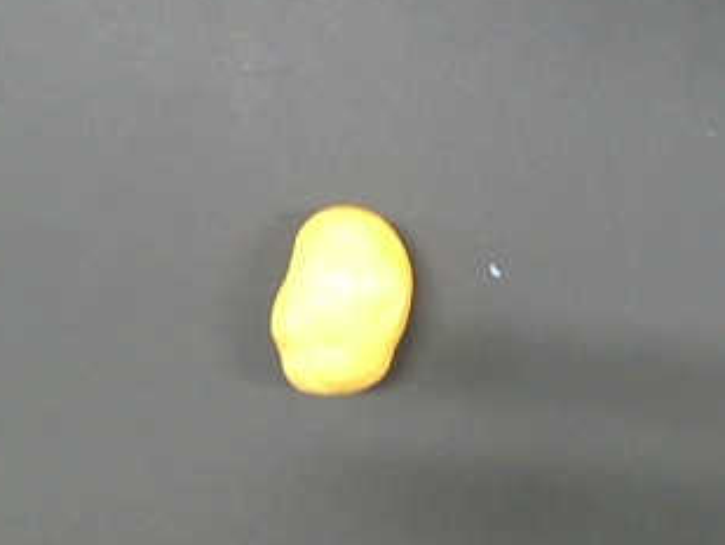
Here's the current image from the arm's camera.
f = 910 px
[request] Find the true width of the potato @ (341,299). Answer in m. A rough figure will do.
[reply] 0.06
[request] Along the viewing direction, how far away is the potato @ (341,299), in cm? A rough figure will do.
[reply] 43
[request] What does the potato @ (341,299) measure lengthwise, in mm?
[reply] 93
